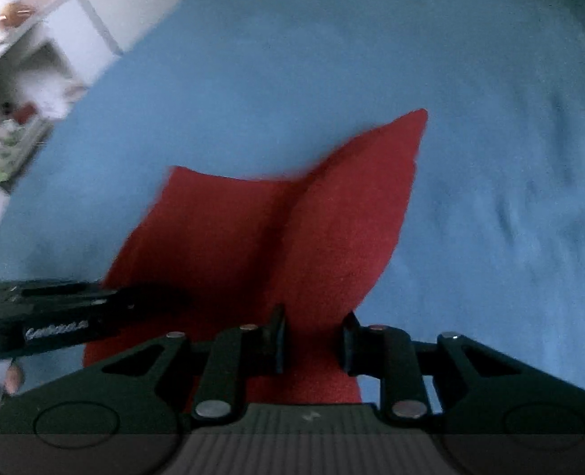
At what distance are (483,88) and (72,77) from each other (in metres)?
1.137

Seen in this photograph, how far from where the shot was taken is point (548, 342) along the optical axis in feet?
0.516

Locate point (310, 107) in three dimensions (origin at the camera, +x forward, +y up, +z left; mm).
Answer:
(364, 150, -20)

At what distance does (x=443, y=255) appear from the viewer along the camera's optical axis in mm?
216

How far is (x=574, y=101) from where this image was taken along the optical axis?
0.251 metres

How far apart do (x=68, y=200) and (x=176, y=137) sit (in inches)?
8.29

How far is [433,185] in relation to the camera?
0.251m

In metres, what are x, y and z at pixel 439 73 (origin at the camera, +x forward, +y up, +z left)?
(0.342, 0.201, -0.175)

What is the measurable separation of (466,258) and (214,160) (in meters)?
0.275

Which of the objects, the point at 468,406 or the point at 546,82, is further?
the point at 546,82

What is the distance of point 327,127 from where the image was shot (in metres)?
0.333

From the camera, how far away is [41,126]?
37.14 inches

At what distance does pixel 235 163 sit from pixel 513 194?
0.880ft

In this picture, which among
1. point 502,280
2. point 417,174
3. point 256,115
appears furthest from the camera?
point 256,115

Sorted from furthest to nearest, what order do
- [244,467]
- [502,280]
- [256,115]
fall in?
[256,115] → [502,280] → [244,467]

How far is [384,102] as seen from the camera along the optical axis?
333 mm

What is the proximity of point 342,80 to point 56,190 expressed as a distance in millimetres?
500

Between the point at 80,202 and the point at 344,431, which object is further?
the point at 80,202

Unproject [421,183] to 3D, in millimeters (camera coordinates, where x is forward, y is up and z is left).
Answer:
(255, 44, -104)

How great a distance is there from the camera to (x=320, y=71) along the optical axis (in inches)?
16.18

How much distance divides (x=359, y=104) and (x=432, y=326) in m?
0.255

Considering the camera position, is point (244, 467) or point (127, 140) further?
point (127, 140)

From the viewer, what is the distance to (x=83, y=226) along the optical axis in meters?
0.381
